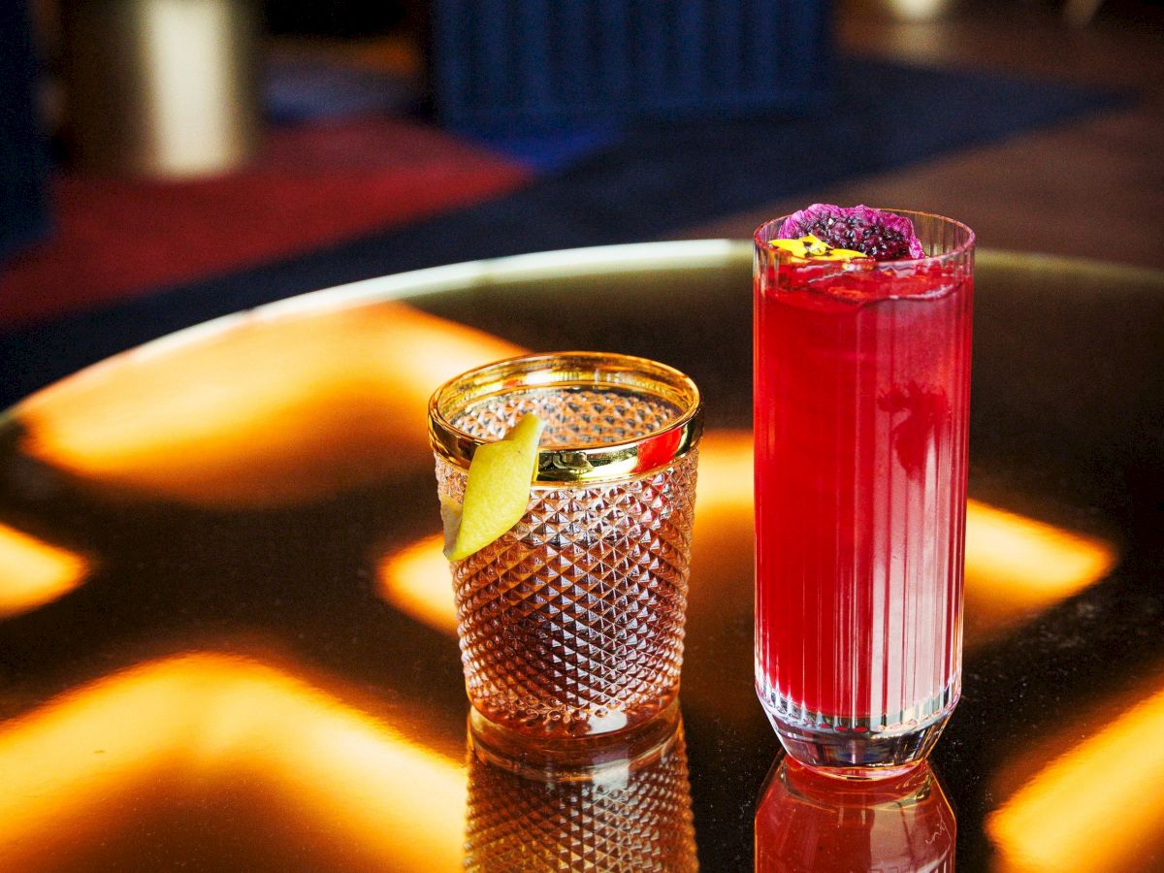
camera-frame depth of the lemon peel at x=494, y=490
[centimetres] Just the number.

64.5

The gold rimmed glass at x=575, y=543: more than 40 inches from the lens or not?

no

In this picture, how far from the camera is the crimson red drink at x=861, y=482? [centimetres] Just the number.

62.2

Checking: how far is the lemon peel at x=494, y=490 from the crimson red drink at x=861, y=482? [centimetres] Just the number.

10.4

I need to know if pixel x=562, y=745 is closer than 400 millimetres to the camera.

no

